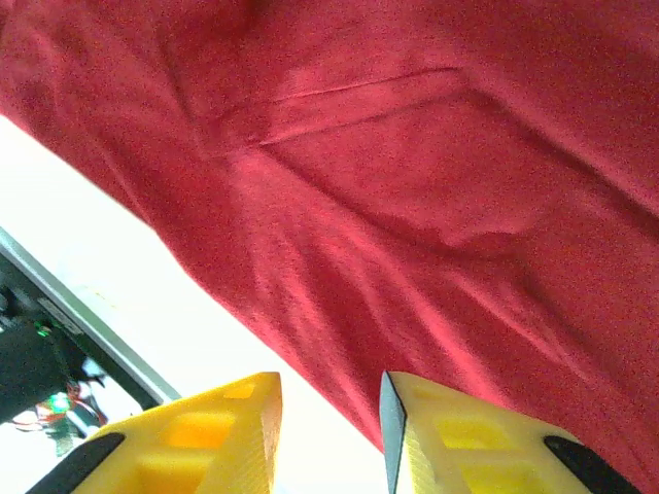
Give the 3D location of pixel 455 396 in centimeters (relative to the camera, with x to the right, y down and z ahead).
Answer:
(2.4, 2.9, 7.7)

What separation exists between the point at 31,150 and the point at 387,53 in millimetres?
249

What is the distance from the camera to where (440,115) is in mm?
122

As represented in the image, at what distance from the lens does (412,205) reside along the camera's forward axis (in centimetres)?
13.5

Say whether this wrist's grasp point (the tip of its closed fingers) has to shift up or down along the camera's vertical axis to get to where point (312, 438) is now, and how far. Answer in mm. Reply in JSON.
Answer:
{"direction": "down", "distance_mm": 65}

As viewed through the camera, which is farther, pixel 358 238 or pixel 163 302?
pixel 163 302

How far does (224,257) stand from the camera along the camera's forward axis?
18.2 centimetres

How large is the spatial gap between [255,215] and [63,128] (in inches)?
5.34

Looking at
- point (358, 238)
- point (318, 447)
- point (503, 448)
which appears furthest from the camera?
point (318, 447)

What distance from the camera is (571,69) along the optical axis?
101 mm

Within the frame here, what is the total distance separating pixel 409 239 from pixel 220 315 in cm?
12.0

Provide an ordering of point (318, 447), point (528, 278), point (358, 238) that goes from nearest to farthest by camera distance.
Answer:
point (528, 278) < point (358, 238) < point (318, 447)

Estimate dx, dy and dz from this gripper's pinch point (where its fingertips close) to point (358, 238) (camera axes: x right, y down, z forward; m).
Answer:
(0.010, -0.037, 0.054)

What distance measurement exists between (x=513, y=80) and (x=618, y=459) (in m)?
0.119

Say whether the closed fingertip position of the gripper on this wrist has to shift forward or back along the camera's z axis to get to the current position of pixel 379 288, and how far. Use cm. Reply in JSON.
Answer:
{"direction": "forward", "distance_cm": 5.5}

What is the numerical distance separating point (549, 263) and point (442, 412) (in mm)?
74

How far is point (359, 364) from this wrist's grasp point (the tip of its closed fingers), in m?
0.070

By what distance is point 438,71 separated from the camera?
11.6 cm

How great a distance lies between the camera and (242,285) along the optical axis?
180 millimetres

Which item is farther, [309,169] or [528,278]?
[309,169]

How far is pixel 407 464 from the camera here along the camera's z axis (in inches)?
2.65

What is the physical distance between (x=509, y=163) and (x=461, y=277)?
0.126 feet

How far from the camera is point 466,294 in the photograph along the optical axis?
13.2cm

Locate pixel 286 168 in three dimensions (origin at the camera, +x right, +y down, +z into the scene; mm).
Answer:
(-16, -31, 158)

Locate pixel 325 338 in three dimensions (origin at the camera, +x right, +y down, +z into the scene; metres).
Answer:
(-0.001, 0.037, 0.166)

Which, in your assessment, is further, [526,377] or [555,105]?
[526,377]

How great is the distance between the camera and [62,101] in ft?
0.704
